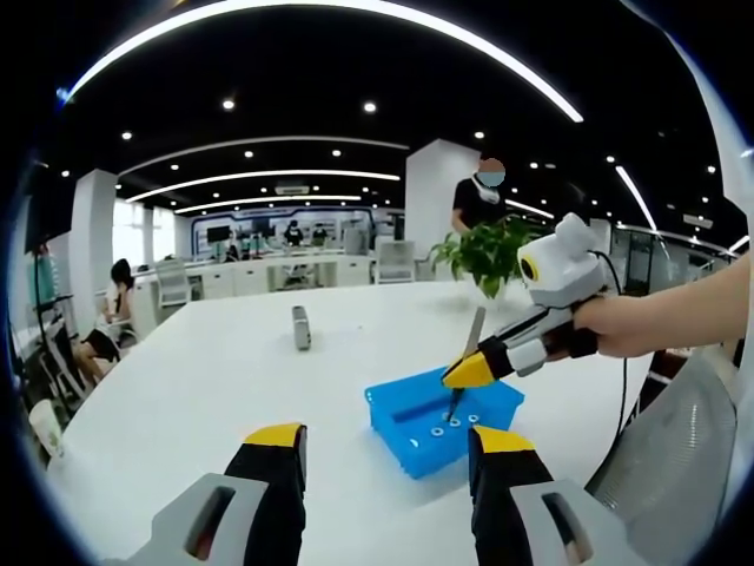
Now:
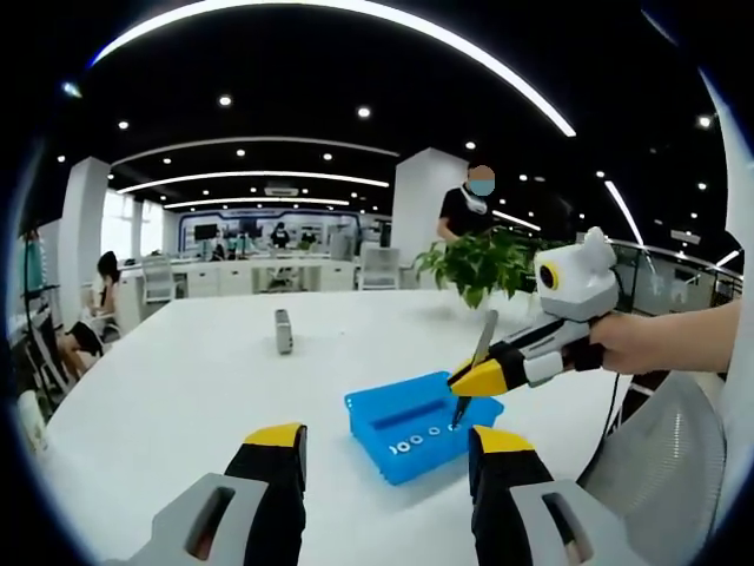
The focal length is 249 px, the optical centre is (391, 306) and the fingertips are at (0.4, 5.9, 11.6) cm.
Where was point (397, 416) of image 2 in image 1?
[417, 409]
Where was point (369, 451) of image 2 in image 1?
[389, 444]
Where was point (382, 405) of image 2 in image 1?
[401, 397]
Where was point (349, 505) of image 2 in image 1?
[367, 500]
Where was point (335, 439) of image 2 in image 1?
[354, 433]
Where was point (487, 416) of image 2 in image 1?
[506, 406]
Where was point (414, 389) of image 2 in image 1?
[432, 381]
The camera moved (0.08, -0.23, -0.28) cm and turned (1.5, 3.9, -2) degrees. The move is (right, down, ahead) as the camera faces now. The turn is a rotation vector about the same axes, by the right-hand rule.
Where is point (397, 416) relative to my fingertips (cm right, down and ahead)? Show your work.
Same point in image 1: (417, 409)
Lens distortion: small
With the camera's turn undone = (417, 409) rotated by (-1.5, -3.9, 2) degrees = (396, 417)
Parallax in x = 396 - 397 = -1 px, too small to triangulate
Estimated depth: about 31.9 cm
Right of the camera: about 0.8 cm
Down from the camera: about 15.1 cm
From the fingertips = (right, down, depth) - fingertips = (0.8, 15.1, 31.9) - (0.4, 5.9, 11.6) = (0.4, 9.2, 20.3) cm
Between the fingers? no
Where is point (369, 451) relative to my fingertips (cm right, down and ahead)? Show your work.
Same point in image 1: (389, 444)
Lens distortion: too large to triangulate
Estimated depth: about 24.0 cm
Right of the camera: about -2.4 cm
Down from the camera: about 15.8 cm
From the fingertips = (right, down, depth) - fingertips = (-2.4, 15.8, 24.0) - (0.4, 5.9, 11.6) = (-2.8, 9.9, 12.4) cm
Between the fingers? no
